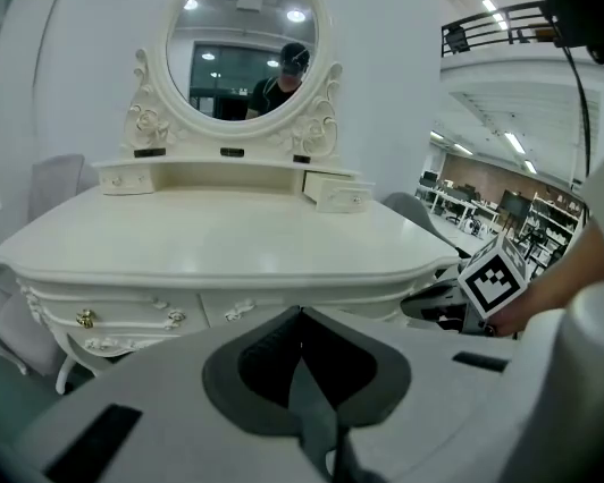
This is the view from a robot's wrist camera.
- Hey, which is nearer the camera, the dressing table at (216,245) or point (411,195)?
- the dressing table at (216,245)
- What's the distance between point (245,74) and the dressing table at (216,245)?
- 51.5cm
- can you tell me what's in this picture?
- a wide-angle view over a gripper shows an ornate white dressing table with a mirror, with an arm and a marker cube on the right and an office-like space behind.
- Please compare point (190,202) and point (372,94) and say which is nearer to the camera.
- point (190,202)
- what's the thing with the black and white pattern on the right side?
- it's a white cube with black square marker patterns on it.
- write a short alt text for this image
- a gripper in front of a cream-white vanity with carved details and a mirror.
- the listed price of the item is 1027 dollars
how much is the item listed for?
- 1027 dollars
